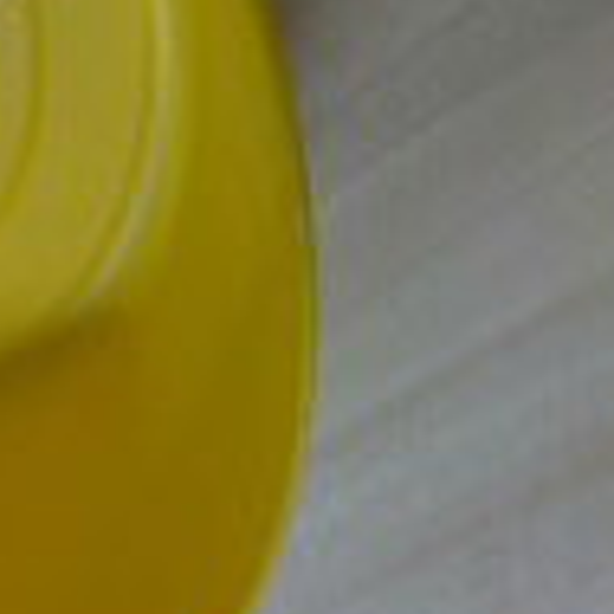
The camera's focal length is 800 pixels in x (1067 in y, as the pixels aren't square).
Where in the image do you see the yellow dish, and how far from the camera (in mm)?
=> (x=67, y=371), 120 mm
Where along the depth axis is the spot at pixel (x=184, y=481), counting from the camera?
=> 108 mm
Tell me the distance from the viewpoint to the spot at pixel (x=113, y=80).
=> 105 mm
